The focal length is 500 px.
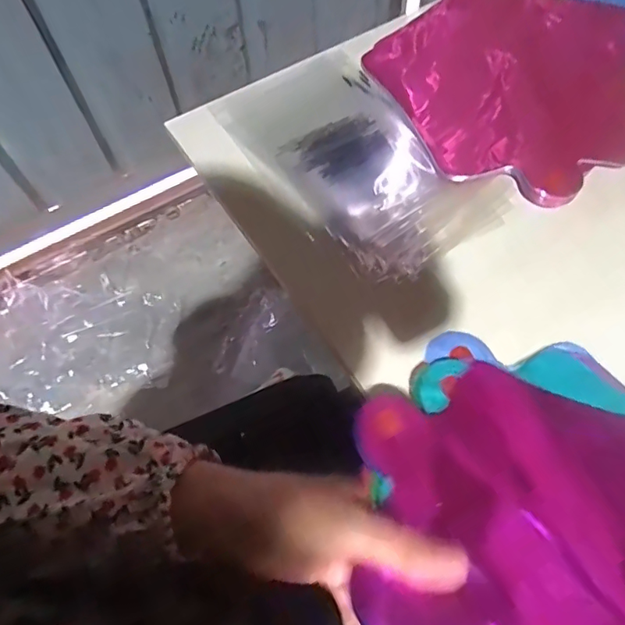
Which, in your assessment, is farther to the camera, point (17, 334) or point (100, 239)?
point (100, 239)

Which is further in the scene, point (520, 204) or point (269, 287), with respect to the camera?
point (269, 287)

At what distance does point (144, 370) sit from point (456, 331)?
101.4cm

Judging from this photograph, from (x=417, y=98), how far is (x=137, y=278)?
106.8 cm

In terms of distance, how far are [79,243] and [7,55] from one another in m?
0.519

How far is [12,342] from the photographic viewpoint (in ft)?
3.852

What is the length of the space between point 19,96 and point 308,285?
3.254 ft

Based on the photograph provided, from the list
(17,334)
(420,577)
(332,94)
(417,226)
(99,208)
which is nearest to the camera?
(420,577)

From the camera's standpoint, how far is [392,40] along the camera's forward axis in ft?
1.572

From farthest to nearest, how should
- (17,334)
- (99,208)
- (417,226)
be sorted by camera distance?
1. (99,208)
2. (17,334)
3. (417,226)

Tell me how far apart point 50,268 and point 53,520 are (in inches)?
49.26

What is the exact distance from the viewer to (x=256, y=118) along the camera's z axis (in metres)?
0.424

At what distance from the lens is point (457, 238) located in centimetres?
37.1

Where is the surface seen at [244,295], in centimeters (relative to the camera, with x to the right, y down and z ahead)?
(-17.5, -4.5, 130.6)

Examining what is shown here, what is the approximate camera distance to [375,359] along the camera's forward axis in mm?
327

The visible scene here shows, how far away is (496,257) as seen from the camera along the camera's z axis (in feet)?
1.181

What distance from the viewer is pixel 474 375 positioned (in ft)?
1.031

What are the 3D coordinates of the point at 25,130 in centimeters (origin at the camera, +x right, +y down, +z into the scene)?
(-63.8, -40.5, 112.9)

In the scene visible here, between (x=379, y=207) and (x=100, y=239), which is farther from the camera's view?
(x=100, y=239)

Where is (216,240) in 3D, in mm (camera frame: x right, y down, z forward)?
(-266, -200, 1396)

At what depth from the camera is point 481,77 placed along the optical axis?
0.421 m

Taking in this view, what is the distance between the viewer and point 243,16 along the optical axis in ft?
4.412

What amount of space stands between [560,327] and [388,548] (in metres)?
0.196
